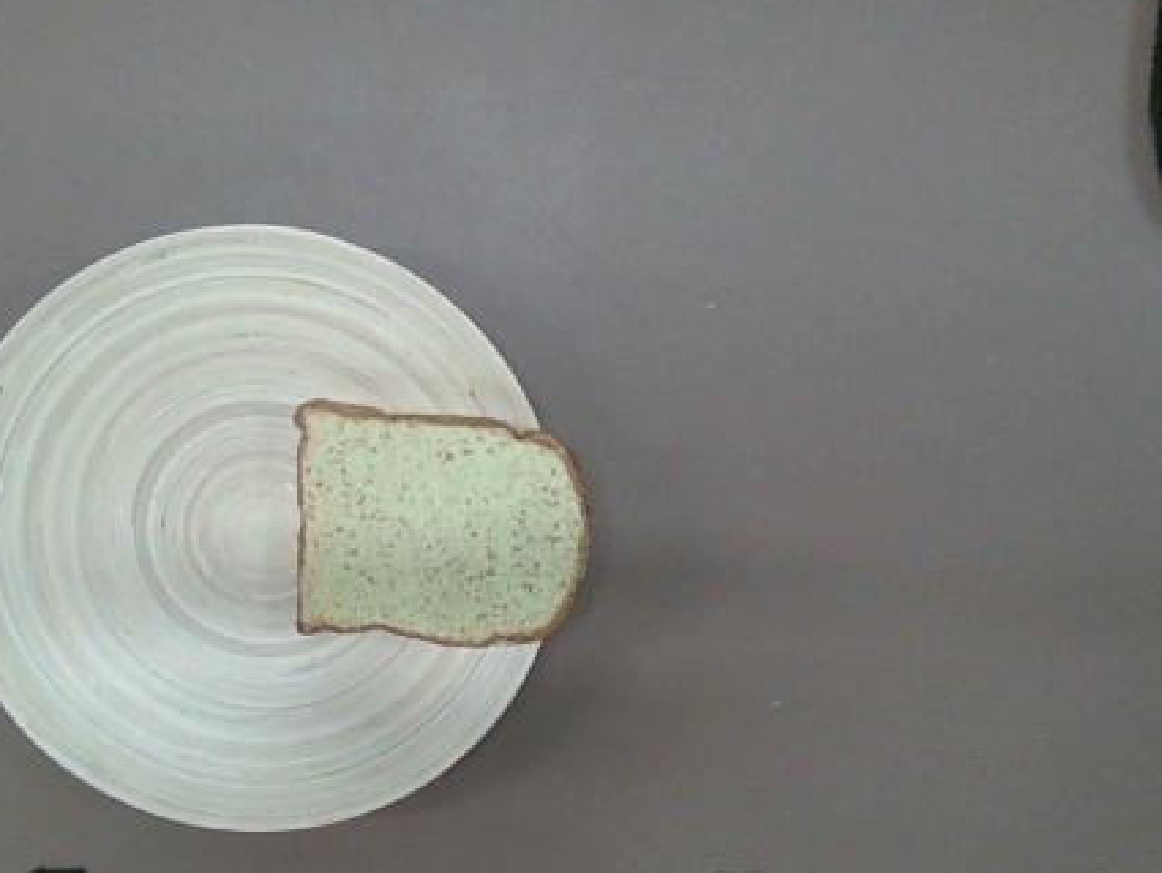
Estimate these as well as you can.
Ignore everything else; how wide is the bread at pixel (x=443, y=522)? 14.2 centimetres
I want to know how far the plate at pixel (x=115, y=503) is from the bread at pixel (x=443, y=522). 16.9 centimetres
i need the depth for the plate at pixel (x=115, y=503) 53.4 centimetres
